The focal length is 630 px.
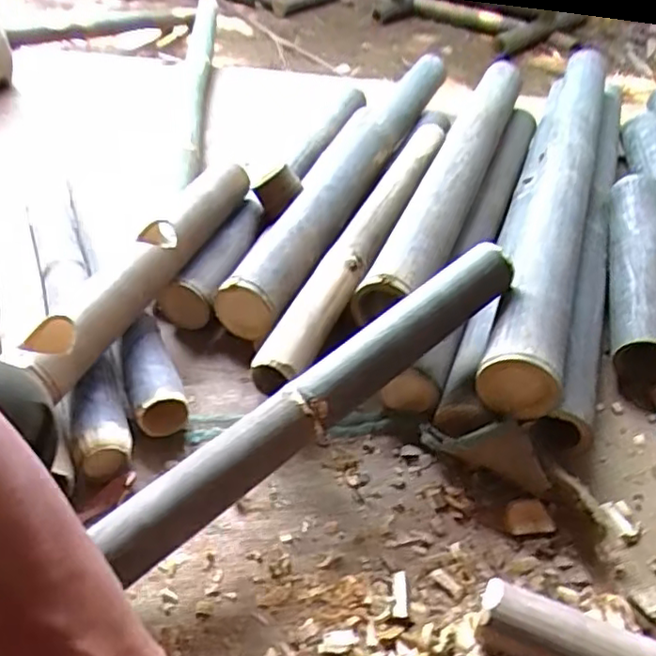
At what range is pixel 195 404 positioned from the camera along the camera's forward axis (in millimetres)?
763

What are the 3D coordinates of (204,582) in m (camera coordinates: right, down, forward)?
(-0.115, 0.237, 0.590)

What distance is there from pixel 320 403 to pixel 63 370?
27.3cm

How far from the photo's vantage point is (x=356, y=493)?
655 mm

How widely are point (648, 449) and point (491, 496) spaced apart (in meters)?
0.195

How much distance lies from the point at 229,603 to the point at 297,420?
177mm

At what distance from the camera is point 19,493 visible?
0.984 ft

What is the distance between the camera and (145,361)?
0.726 m

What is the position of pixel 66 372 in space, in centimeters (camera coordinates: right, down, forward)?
(-27.1, 4.6, 65.6)

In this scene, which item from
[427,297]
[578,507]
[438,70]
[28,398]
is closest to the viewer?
[28,398]

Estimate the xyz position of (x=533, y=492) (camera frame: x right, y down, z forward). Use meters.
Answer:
(0.207, 0.165, 0.636)

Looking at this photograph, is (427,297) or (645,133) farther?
(645,133)

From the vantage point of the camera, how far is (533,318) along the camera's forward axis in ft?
2.101

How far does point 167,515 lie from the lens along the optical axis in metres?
0.534

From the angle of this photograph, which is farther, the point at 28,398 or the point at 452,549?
the point at 452,549

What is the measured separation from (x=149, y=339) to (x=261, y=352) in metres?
0.180

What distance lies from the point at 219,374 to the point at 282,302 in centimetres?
13.7

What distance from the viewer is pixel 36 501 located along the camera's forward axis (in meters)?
0.305

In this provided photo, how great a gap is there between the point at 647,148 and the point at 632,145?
61mm

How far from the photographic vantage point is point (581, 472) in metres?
0.665

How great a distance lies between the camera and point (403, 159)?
100.2cm

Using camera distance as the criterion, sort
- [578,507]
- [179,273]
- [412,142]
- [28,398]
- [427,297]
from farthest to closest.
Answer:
[412,142], [179,273], [427,297], [578,507], [28,398]

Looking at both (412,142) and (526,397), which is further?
(412,142)
